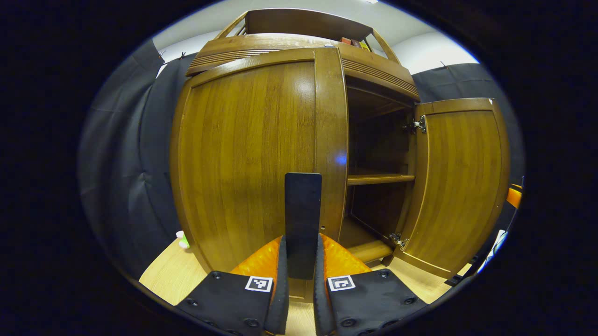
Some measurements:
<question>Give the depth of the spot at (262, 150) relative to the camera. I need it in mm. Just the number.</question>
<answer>171</answer>
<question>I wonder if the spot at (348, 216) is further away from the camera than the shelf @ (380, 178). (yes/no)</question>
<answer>yes</answer>
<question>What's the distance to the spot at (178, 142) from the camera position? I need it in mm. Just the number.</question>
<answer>186</answer>
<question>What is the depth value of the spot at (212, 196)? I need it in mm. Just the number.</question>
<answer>192</answer>
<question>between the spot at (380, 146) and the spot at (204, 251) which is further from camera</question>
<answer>spot at (380, 146)</answer>
